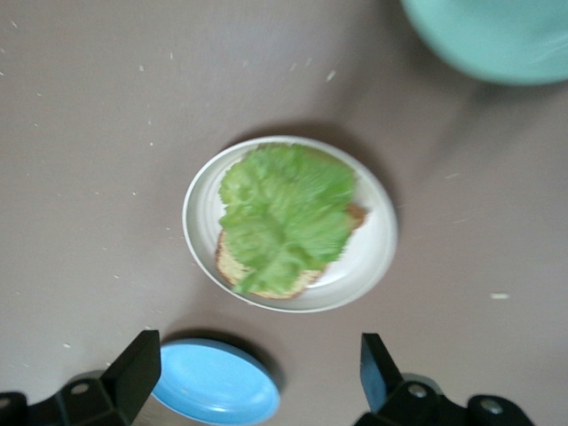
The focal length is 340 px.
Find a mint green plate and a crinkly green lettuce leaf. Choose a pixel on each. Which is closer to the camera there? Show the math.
Mint green plate: at (509, 42), depth ≈ 22.8 cm
Crinkly green lettuce leaf: at (287, 195), depth ≈ 29.9 cm
Depths: 22.8 < 29.9
Answer: mint green plate
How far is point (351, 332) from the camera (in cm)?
42.2
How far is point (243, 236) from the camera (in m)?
0.333
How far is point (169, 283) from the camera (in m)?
0.424
